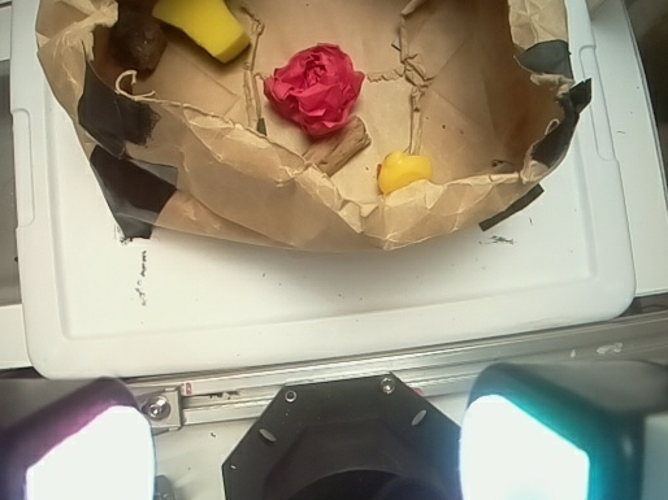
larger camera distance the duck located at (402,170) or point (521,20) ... duck located at (402,170)
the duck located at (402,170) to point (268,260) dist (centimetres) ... 10
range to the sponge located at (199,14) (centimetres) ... 26
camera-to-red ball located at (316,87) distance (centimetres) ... 25
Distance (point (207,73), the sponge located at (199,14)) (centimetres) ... 4
